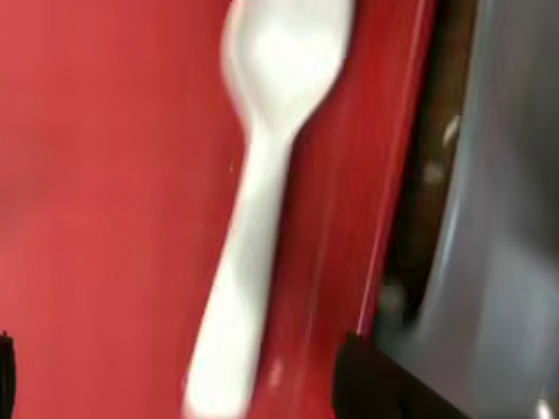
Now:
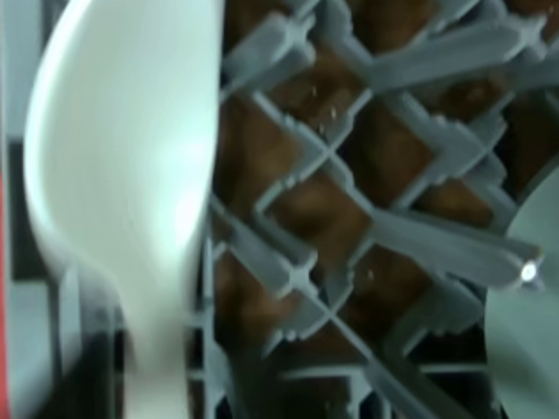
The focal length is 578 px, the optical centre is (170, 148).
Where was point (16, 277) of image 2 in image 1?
moved
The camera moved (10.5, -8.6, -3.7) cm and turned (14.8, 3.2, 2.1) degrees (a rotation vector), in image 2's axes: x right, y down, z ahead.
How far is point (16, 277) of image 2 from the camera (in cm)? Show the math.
Same point in image 1: it moved, so can't triangulate
Depth by eye ≈ 11.5 cm
